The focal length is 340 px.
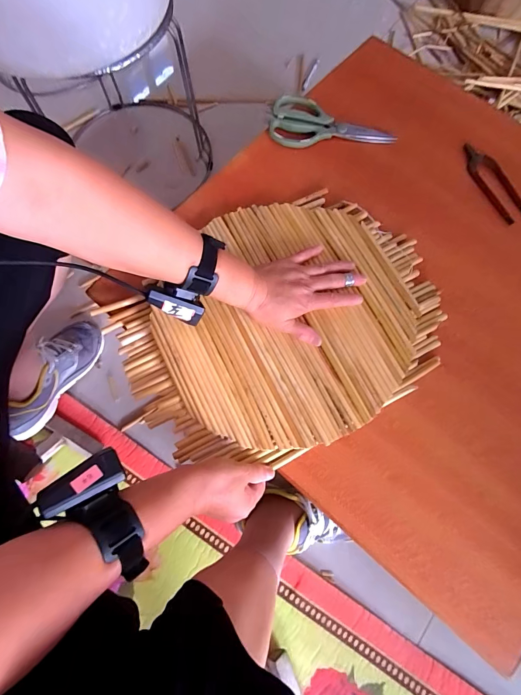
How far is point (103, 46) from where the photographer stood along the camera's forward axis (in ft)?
1.576

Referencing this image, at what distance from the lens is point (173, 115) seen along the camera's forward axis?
909mm

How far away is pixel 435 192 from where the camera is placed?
0.551m

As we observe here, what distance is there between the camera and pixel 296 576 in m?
0.596

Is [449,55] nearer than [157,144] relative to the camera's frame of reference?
No

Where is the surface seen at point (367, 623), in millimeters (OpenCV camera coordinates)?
(183, 471, 581)

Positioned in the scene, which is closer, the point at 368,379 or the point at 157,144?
the point at 368,379

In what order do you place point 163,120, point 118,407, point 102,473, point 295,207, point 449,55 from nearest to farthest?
point 102,473
point 295,207
point 118,407
point 163,120
point 449,55

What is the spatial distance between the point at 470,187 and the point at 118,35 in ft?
1.866

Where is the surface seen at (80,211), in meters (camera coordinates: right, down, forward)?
(-0.144, -0.109, 0.273)

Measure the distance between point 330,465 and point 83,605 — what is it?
11.27 inches

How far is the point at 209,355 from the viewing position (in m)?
0.437

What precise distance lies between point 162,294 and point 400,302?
0.320 meters

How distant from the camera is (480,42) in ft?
3.380

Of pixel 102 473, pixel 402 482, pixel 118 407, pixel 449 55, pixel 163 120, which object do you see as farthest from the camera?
pixel 449 55

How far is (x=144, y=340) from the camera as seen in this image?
0.467 m

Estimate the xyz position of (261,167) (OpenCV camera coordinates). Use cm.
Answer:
(0.2, -29.7, 56.2)

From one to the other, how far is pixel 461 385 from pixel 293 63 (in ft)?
3.508

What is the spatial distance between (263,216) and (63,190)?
311 millimetres

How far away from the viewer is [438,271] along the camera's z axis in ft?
1.666

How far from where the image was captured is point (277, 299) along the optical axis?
42.9 centimetres

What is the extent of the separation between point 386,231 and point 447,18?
1.038 meters

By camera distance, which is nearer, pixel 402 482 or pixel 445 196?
pixel 402 482
